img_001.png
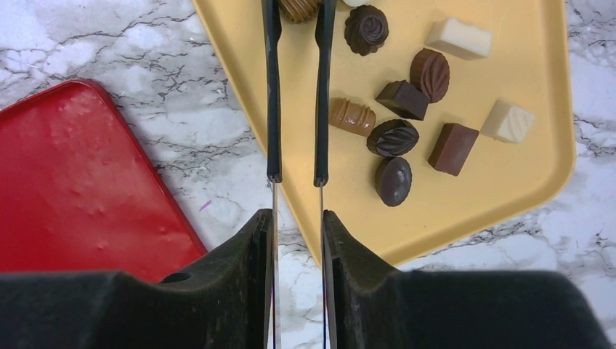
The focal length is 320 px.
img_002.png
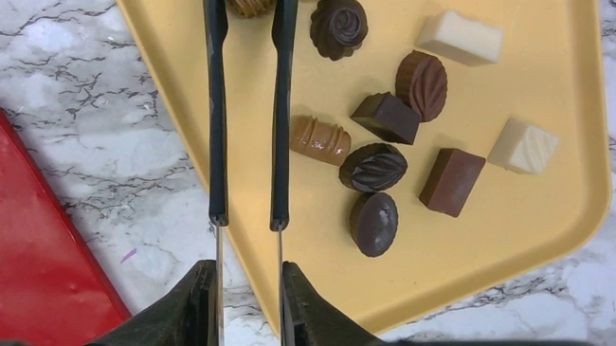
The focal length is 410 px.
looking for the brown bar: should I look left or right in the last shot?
Right.
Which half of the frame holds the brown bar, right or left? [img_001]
Right.
